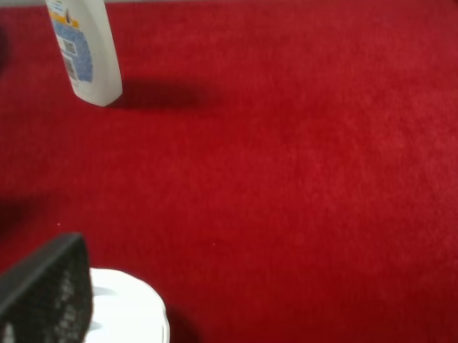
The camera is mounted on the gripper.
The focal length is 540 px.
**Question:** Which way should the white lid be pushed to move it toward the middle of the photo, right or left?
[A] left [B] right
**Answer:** B

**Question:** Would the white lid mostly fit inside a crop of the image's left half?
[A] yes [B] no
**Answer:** A

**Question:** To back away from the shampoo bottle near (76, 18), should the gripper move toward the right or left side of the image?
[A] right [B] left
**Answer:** A

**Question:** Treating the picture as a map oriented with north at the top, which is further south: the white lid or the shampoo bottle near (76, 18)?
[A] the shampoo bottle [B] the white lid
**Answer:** B

